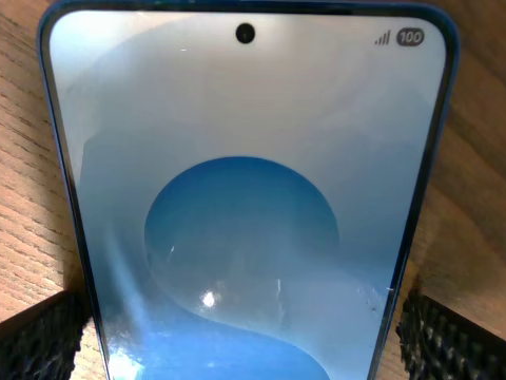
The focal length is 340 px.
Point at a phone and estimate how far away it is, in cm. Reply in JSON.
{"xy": [249, 111], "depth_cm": 6.6}
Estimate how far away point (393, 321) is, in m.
0.098
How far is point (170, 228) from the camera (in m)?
0.077
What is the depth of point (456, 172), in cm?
7.9
